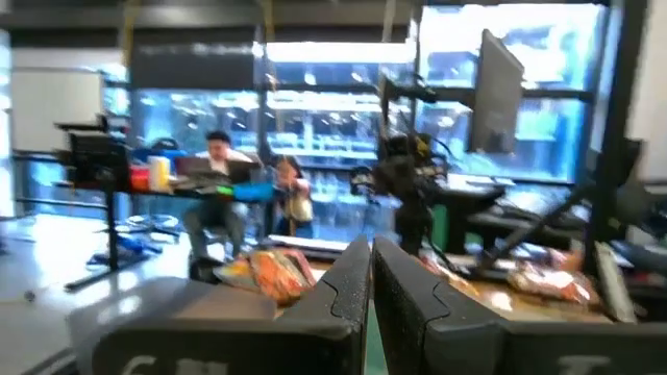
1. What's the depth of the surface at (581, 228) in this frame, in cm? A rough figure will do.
96
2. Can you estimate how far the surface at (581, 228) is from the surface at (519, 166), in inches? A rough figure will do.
110
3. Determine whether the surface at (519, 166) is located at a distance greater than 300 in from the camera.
No.
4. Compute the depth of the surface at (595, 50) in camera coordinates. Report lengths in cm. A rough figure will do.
312
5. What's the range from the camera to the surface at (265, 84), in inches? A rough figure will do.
137
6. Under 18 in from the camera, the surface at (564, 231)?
No.
